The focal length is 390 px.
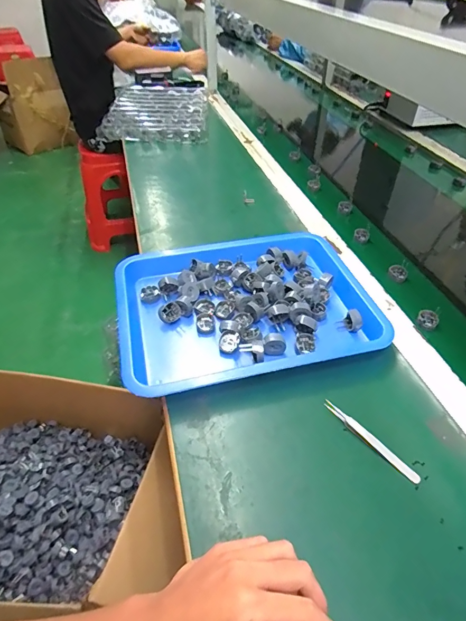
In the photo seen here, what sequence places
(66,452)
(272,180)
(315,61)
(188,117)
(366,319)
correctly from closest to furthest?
(366,319) < (272,180) < (66,452) < (188,117) < (315,61)

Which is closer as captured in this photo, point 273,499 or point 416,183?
point 273,499

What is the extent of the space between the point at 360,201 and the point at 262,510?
127.0 centimetres

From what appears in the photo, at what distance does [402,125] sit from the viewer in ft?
3.706

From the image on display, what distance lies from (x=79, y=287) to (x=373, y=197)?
1294 mm

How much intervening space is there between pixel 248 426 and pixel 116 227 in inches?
70.01

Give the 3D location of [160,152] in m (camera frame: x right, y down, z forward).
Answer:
(-0.186, -0.410, 1.017)

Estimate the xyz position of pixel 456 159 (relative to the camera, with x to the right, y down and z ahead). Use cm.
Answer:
(54.5, -37.0, 94.3)

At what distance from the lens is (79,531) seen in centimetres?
81.6

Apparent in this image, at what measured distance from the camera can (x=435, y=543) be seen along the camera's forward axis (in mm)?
331

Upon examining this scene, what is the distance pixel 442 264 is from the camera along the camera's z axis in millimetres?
1332

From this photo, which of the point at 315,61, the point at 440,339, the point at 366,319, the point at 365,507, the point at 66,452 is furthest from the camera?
the point at 315,61

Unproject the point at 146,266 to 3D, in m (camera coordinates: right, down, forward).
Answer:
(-0.129, -0.066, 0.587)

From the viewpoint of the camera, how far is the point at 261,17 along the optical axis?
1319mm

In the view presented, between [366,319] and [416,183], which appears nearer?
[366,319]

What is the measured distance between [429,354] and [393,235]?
38.30 inches

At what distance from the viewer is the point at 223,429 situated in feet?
1.350

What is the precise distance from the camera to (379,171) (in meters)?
1.276

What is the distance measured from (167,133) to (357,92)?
0.800 m

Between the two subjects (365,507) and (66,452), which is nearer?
(365,507)

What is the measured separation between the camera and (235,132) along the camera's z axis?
1.087m

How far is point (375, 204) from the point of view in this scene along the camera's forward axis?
1.334 metres

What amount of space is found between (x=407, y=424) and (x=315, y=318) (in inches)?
6.87
